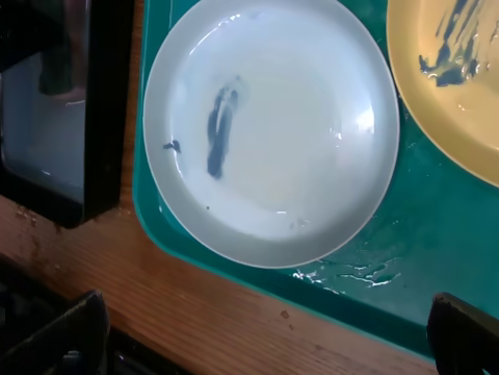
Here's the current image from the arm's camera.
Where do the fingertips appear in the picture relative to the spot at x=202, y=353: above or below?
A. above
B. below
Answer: A
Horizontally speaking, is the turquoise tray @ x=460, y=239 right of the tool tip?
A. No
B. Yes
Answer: B
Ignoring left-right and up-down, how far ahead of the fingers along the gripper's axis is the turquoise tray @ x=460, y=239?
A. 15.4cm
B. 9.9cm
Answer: B
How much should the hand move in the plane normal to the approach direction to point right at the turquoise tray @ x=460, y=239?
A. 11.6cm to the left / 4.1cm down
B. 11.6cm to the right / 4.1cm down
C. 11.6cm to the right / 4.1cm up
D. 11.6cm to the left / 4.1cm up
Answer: B
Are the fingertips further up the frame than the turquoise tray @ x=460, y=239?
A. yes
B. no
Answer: B
